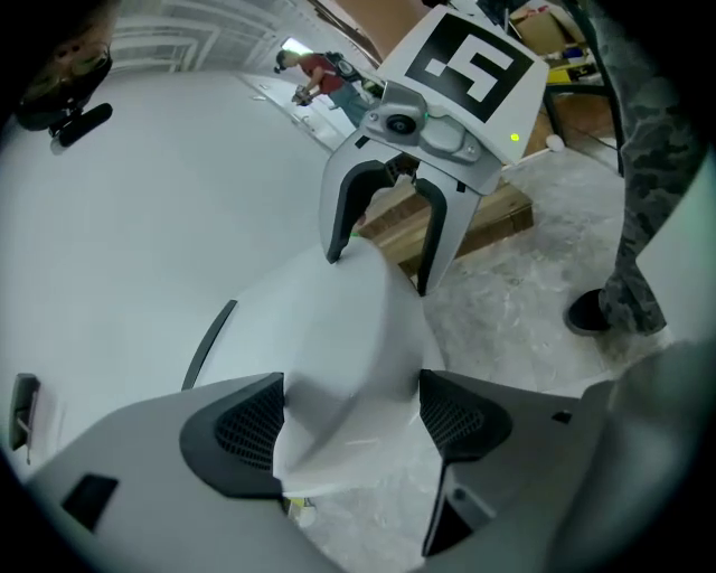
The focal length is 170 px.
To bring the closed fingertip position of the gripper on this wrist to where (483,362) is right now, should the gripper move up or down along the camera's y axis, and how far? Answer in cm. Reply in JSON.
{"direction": "down", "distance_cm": 15.7}

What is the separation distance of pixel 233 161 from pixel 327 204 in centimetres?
118.5

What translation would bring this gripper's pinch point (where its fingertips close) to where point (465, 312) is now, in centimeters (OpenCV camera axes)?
(35.4, 3.0, 39.7)

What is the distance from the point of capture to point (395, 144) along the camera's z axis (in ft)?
0.309

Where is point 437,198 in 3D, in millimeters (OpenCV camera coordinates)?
(56, -62, 104)

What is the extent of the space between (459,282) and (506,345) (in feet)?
0.924

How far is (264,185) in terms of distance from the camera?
883mm

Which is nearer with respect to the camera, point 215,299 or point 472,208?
point 472,208

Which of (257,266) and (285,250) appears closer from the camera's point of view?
(257,266)

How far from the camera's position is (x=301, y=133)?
141.6 cm

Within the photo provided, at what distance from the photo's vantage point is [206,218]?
0.582 metres

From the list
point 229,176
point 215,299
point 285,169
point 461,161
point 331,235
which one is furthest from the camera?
point 285,169

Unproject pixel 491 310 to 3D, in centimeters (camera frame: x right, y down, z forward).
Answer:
(41.9, 7.1, 44.6)

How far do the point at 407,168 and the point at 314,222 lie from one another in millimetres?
1128

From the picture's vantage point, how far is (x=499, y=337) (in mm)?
393

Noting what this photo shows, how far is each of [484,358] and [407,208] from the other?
792 millimetres

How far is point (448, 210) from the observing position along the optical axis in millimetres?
100

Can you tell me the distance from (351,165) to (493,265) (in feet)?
2.076

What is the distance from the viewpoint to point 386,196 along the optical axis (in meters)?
1.032

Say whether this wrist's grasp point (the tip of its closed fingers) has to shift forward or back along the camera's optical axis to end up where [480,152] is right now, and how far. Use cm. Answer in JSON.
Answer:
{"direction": "back", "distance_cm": 3.5}

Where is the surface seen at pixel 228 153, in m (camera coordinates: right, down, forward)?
(-0.798, -0.833, 0.728)

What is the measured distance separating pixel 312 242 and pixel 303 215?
21.0 centimetres

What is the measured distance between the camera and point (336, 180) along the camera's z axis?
11.6cm

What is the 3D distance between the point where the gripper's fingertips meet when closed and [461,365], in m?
0.477

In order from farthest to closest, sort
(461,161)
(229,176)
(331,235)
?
(229,176) → (331,235) → (461,161)

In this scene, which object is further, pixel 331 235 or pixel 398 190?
pixel 398 190

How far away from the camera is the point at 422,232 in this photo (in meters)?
0.736
